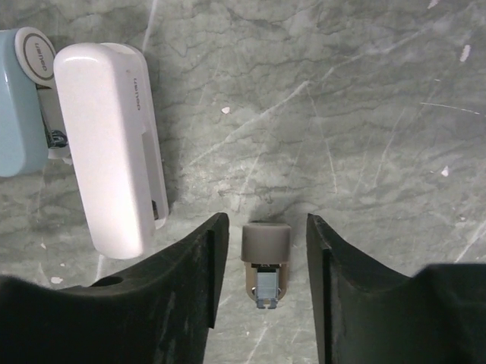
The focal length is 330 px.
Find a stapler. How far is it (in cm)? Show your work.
Position in the image: (2, 57)
Edge pixels: (1, 30), (21, 173)
Span in the image = sqrt((21 - 1)^2 + (173 - 30)^2) = 144 px
Real span: about 6.2 cm
Depth = focal length * real span / span in the image = 330 * 6.2 / 144 = 14.2 cm
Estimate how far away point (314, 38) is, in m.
0.166
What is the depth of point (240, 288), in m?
0.232
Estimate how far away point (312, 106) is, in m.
0.181
